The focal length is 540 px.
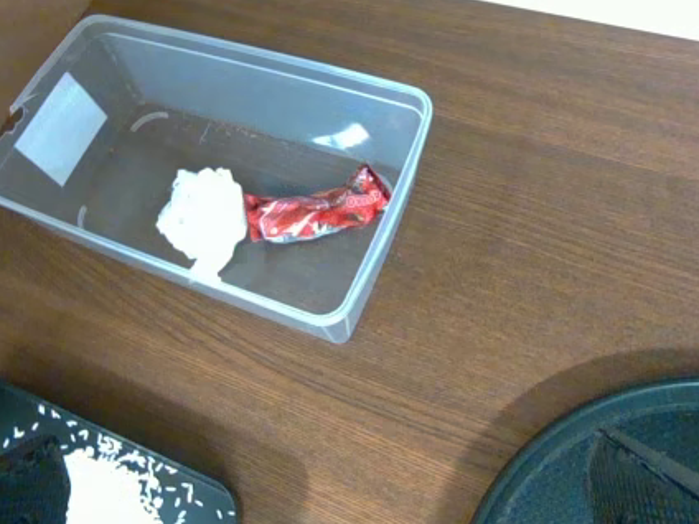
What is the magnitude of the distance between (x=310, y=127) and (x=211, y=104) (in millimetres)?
102

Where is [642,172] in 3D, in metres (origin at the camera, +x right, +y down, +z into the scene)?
(0.242, -0.074, 0.451)

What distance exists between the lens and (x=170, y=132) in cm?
51.2

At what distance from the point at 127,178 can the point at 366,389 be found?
297 mm

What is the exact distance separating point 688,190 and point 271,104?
1.150 feet

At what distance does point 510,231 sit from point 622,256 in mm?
86

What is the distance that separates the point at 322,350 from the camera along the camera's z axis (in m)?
0.41

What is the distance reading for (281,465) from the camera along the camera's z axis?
0.38 m

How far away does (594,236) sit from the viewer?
43.2cm

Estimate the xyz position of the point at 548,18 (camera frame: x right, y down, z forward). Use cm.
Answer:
(19.2, -23.5, 52.6)

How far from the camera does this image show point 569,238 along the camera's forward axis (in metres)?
0.43

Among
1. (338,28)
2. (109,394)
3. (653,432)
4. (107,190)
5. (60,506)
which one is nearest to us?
(60,506)

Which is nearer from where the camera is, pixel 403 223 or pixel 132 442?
pixel 132 442

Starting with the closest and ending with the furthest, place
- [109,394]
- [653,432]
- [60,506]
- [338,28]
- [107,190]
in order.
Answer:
1. [60,506]
2. [653,432]
3. [109,394]
4. [107,190]
5. [338,28]

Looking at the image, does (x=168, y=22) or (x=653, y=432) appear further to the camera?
(x=168, y=22)

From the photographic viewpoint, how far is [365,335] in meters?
0.42

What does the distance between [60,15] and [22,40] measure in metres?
0.06

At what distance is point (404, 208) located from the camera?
459 mm

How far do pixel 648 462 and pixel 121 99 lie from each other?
0.54 metres

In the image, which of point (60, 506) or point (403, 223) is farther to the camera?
point (403, 223)

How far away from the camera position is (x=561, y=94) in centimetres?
49.0

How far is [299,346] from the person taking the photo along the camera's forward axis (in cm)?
41.8

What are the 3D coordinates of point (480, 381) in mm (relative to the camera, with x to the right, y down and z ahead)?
(96, 88, 394)
